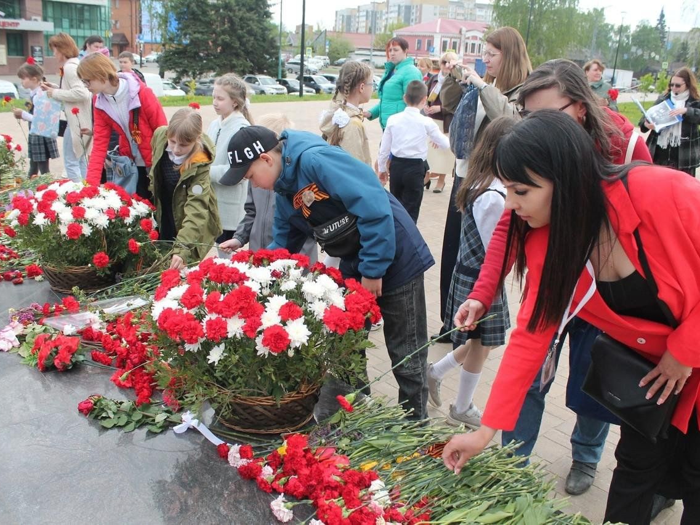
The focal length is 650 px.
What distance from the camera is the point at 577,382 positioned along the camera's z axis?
2.51 metres

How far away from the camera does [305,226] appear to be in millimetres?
2986

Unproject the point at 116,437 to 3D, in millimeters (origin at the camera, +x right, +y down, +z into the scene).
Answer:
(-834, 626, 2304)

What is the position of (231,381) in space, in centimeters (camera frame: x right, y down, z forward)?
(-39, 39, 212)

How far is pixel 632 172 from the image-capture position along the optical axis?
1747 millimetres

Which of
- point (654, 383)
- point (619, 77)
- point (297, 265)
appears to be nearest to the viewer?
point (654, 383)

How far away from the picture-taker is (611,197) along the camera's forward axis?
173cm

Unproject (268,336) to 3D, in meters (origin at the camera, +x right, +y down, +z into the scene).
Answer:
(-0.25, 0.22, 1.97)

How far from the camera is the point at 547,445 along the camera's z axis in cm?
344

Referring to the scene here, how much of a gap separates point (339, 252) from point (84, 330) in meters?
1.29

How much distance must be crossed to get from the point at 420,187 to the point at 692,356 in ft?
15.1

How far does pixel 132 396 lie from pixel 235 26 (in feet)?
129

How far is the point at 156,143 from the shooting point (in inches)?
166

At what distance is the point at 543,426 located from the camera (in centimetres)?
364

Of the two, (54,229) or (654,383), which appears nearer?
(654,383)

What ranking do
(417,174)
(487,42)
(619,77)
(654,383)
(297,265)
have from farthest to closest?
1. (619,77)
2. (417,174)
3. (487,42)
4. (297,265)
5. (654,383)

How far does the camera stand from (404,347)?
297 centimetres

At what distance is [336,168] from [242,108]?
7.95ft

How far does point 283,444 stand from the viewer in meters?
2.18

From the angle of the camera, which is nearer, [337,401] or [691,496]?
[691,496]

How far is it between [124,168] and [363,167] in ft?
8.76

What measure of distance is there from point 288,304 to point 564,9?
59.0m

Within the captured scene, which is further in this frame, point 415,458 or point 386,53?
point 386,53
